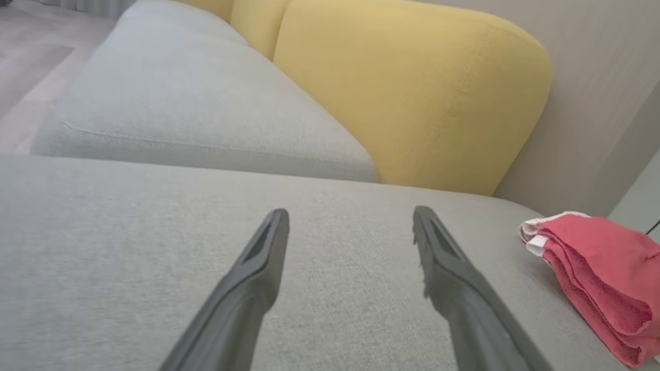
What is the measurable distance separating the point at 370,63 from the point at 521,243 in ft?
1.853

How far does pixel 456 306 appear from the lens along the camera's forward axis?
70 millimetres

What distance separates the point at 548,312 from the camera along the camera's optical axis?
10.91 inches

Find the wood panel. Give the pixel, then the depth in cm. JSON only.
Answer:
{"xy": [613, 41], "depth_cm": 59.8}

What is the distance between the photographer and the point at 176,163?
0.464 metres

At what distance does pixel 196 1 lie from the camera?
2.260 m

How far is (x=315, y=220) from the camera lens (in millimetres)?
298

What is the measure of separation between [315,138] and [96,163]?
1.193 feet

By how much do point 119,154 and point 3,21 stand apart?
2.282 metres

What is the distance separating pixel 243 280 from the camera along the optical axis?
7.3 centimetres

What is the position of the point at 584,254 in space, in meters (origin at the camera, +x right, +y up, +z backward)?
(0.244, -0.066, -0.284)

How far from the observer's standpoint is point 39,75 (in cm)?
131.1

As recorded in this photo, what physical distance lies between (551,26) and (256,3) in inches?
59.87

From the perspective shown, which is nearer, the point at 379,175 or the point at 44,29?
the point at 379,175

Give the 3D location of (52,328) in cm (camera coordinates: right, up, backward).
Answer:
(-13.1, -6.8, -15.0)

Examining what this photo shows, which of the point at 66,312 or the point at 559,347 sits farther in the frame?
the point at 559,347

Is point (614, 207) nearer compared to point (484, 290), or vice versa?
point (484, 290)

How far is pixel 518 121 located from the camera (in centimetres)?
64.6
